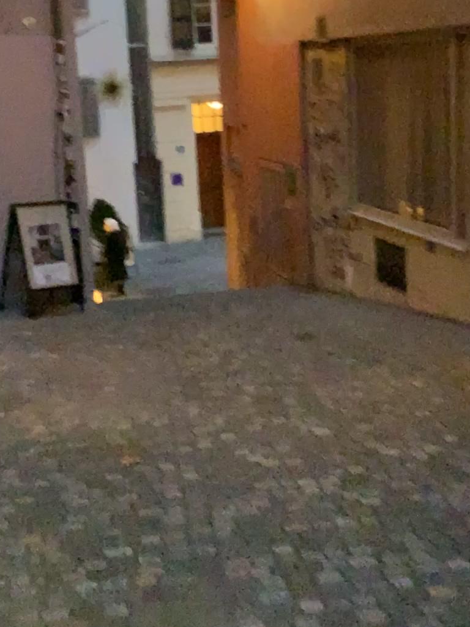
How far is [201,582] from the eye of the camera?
326 centimetres

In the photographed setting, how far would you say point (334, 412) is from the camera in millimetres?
4995

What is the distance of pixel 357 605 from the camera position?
10.2 feet

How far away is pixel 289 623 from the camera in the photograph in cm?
298

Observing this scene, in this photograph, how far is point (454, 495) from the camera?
12.9ft
